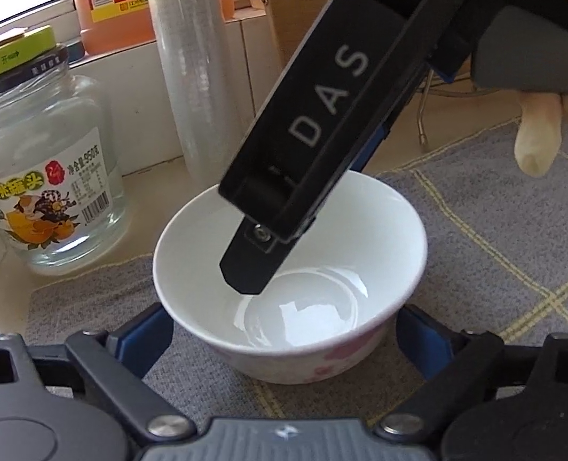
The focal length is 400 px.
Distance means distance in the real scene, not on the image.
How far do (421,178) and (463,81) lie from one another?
0.712 ft

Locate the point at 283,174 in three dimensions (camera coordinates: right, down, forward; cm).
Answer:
(0.0, -1.0, 7.1)

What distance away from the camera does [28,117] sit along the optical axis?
0.593ft

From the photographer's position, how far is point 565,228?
204 millimetres

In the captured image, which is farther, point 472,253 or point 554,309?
point 472,253

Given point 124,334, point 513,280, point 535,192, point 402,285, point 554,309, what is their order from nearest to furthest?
1. point 124,334
2. point 402,285
3. point 554,309
4. point 513,280
5. point 535,192

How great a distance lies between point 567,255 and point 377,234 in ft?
0.412

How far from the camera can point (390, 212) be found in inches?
6.43

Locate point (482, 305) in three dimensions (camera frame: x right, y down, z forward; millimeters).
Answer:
(95, 37, 172)

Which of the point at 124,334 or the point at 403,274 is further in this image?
the point at 403,274

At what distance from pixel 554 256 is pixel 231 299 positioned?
0.587 ft

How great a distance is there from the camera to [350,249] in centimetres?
18.1

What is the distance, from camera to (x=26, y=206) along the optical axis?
0.194m

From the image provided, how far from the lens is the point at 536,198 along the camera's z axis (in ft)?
0.754

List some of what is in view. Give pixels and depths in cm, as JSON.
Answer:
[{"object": "grey checked mat", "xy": [557, 240], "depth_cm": 19.7}]

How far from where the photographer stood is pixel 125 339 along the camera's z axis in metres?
0.107

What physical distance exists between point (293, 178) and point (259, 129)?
0.011m

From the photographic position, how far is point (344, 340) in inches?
4.46
